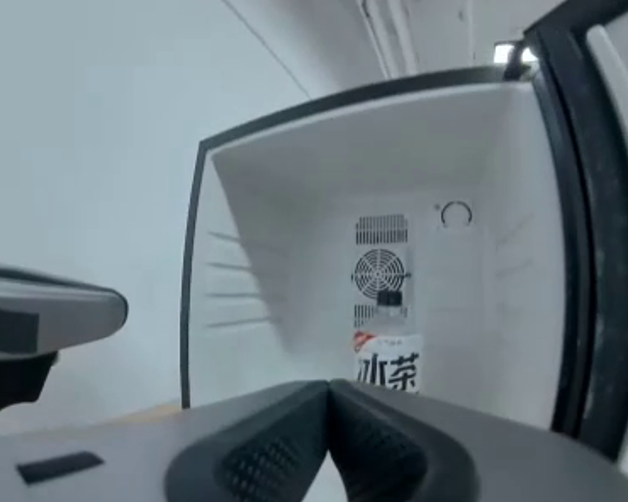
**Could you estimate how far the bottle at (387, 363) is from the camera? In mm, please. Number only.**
250

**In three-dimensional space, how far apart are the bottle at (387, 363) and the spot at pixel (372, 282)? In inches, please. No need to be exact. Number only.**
7

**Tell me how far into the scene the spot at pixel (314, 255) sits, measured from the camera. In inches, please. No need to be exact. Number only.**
18

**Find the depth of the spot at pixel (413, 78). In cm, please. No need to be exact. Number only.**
20

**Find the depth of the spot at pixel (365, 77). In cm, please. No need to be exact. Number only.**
266

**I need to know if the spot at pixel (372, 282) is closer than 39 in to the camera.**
yes

